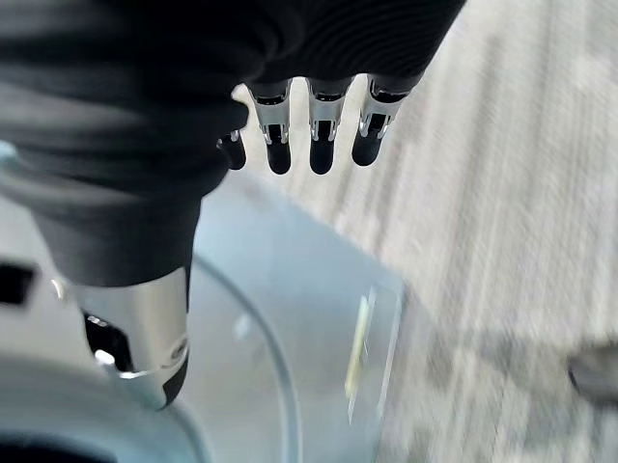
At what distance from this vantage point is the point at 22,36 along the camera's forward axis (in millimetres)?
36

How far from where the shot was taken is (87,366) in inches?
4.33

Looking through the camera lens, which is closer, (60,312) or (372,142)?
(60,312)

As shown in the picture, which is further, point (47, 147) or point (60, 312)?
point (60, 312)

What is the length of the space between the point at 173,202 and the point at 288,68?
0.045m

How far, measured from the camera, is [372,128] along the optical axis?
0.140 metres

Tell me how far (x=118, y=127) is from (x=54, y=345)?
0.333ft

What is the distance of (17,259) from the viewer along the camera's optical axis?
110mm

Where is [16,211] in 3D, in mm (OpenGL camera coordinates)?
(-100, 12, -111)

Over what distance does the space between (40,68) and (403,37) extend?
6.6 cm

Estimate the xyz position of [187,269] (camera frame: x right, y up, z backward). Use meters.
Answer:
(-0.022, -0.005, -0.065)

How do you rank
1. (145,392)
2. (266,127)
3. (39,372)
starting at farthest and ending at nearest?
(266,127), (39,372), (145,392)

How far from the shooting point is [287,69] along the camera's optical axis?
0.242 feet

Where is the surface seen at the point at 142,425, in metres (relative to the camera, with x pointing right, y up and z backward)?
(-0.059, -0.070, -0.119)

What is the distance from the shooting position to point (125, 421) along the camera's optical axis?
115mm

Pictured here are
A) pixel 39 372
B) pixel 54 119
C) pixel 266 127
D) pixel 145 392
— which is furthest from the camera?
pixel 266 127

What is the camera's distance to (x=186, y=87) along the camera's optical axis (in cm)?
4.5

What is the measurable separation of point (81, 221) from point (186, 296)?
2.7 cm

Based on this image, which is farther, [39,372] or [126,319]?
[39,372]

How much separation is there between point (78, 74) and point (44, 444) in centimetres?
11.8

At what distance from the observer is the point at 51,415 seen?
10.1 centimetres

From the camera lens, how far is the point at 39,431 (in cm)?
9.8

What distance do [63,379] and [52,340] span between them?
1.4cm
